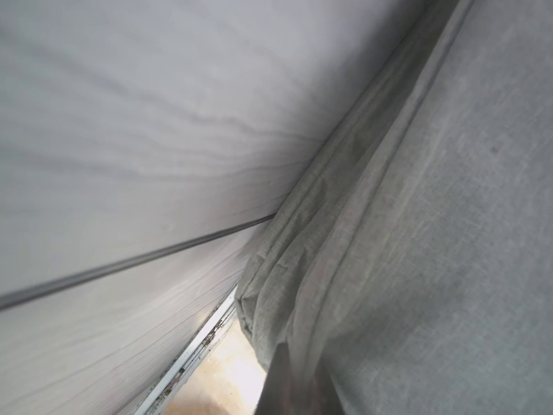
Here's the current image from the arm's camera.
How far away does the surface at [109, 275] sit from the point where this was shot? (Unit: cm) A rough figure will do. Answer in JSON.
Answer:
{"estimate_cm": 7}
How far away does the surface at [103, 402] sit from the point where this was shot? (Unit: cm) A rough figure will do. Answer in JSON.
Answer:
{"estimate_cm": 16}
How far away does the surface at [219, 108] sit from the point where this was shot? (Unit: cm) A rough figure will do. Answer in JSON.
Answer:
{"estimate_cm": 6}
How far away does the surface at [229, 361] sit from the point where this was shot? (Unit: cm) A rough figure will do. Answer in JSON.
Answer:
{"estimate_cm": 22}
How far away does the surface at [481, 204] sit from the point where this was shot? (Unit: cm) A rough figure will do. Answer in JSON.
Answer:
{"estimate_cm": 8}
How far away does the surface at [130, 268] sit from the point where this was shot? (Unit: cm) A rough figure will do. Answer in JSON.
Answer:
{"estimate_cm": 8}
